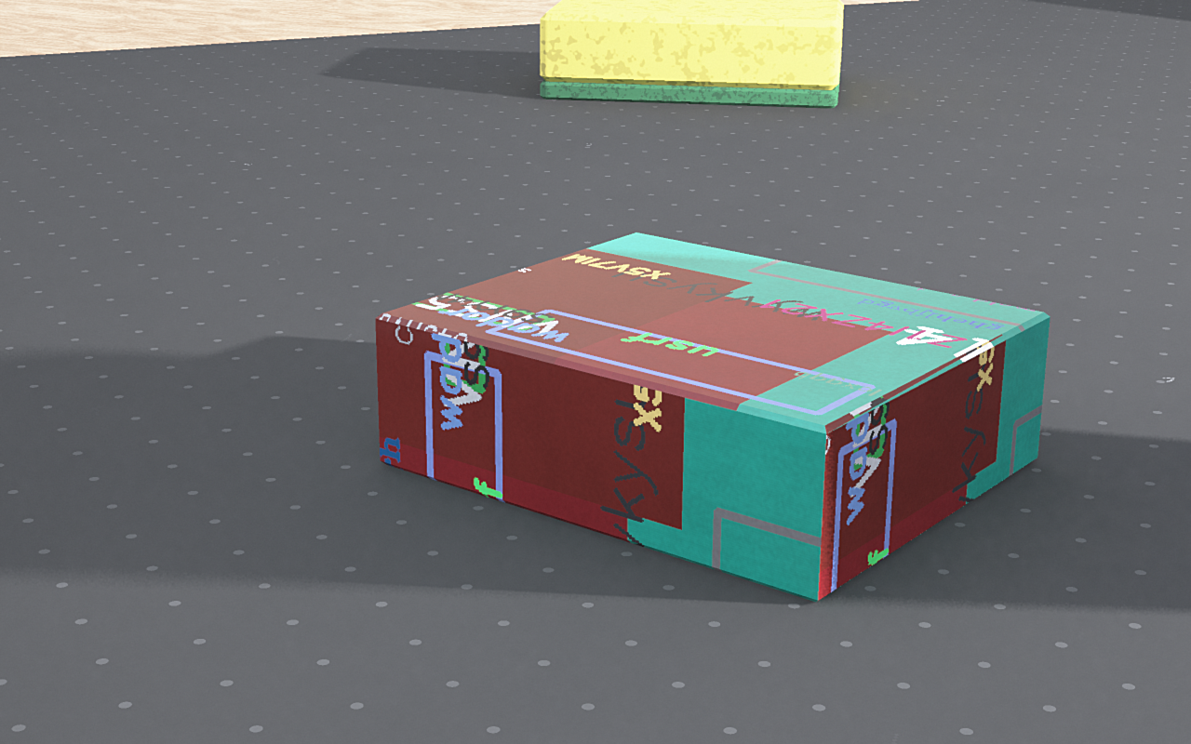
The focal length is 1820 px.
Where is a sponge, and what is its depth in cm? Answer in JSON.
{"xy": [693, 51], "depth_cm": 61.2}
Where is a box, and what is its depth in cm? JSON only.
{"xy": [715, 404], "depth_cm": 25.4}
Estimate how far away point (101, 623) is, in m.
0.245
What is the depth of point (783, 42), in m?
0.607
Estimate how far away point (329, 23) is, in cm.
409.2
